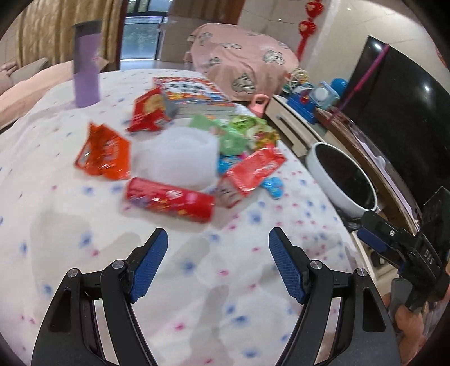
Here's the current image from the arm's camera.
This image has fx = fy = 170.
Query: With the white trash bin at 341,180 as reference, answer right or left: where is the small blue wrapper at 272,186 in the image?
Result: left
Query: To end up at the white cloth at 70,214, should the white trash bin at 341,180 be nudged left or right?
Result: left
Query: Moving the red bag at 147,111 toward the small blue wrapper at 272,186: is that a move to the left or to the right in this view?
Result: right
Query: Look at the orange wrapper at 104,153. Is the white trash bin at 341,180 farther from the camera than that, or closer?
Result: farther
Query: How must the white trash bin at 341,180 translate in the camera frame (left/right, up/down, forward/back) to arrive where the red tube-shaped packet at 168,200 is? Give it in cm. Positive means right and up and forward.
Result: -38.5, -2.9, -21.9
Query: Does the orange wrapper at 104,153 need to be pushed right or left to be horizontally centred in the photo?
Result: right
Query: Is the width of the red tube-shaped packet smaller than 6 centimeters?
Result: yes
